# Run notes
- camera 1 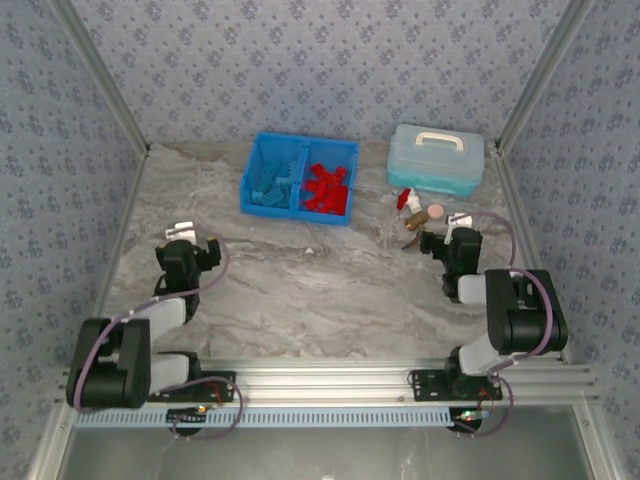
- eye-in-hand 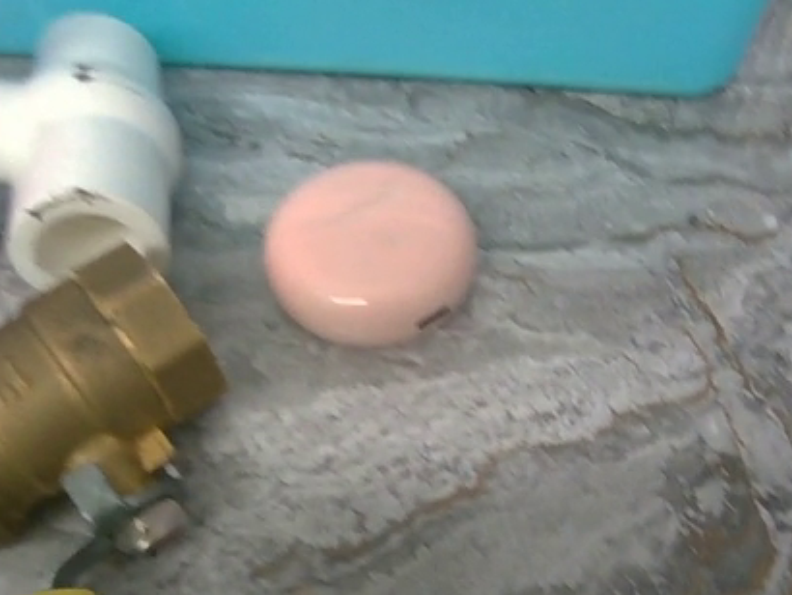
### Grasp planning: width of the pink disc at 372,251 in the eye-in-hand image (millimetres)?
47 mm

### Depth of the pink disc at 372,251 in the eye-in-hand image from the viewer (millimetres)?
166 mm

